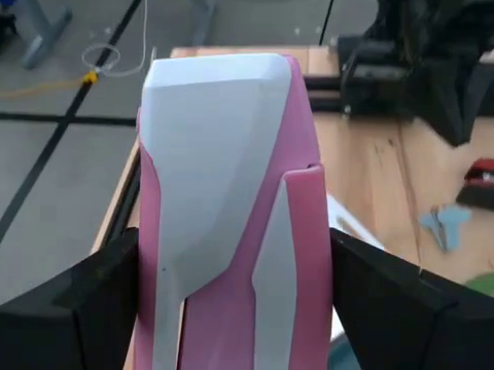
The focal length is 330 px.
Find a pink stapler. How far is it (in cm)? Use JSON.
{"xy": [236, 239], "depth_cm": 8.5}
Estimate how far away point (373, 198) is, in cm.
46.1
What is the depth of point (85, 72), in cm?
224.7
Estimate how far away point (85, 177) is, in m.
1.70
